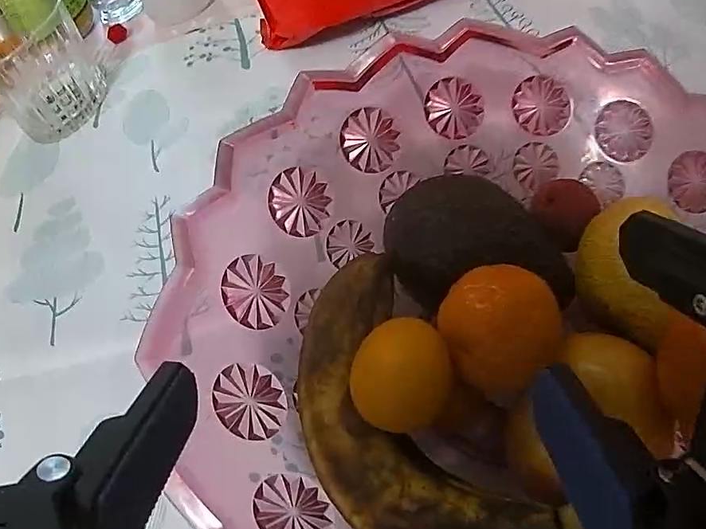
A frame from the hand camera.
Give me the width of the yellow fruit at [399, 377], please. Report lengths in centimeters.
3.1 centimeters

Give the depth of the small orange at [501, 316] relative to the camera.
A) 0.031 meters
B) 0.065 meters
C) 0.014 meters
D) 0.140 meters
D

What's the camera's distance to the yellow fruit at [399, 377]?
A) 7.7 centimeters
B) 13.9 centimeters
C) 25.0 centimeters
B

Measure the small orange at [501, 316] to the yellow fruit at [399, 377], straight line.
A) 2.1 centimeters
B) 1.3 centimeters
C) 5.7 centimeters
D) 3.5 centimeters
D

